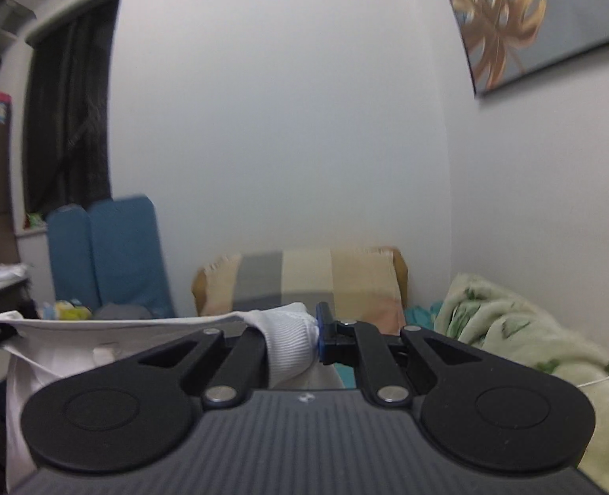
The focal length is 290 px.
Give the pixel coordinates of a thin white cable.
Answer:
(597, 381)

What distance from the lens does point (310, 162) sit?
1150mm

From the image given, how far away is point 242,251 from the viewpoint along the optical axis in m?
1.212

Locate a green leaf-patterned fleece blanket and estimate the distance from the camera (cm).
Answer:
[520, 330], 40.7 cm

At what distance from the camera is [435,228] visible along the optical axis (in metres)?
1.196

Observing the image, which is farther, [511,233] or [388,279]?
[388,279]

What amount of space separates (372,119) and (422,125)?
225 mm

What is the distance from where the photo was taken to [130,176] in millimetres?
1160

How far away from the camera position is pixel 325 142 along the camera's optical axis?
113.6 centimetres

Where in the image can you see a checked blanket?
(303, 279)

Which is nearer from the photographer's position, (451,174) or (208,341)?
(208,341)

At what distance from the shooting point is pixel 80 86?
1152mm

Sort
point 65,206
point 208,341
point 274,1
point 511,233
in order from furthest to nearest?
point 65,206
point 274,1
point 511,233
point 208,341

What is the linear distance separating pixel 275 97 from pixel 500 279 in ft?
3.681

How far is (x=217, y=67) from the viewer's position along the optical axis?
3.502ft

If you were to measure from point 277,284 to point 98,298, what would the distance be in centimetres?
90.5

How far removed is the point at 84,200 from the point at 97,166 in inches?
8.48

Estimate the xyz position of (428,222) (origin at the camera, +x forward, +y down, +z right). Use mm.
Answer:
(1191, -107, 536)

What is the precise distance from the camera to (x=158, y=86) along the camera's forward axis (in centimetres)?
107.7

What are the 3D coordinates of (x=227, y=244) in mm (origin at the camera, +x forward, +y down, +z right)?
(1209, -10, -325)
